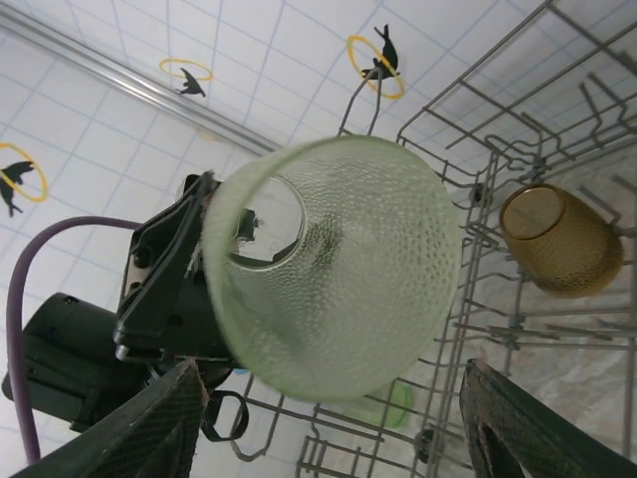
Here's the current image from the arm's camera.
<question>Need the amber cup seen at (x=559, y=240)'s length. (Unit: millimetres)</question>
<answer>Around 98 mm, longest side.</answer>
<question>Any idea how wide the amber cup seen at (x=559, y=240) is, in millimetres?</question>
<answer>Best guess: 69 mm.</answer>
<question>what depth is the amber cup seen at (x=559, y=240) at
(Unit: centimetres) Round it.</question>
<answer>Estimated at 27 cm.</answer>
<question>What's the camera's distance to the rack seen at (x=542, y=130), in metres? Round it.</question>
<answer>Close to 0.46 m.</answer>
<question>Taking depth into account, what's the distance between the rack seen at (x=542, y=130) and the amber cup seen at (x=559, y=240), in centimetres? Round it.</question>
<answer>About 25 cm apart.</answer>
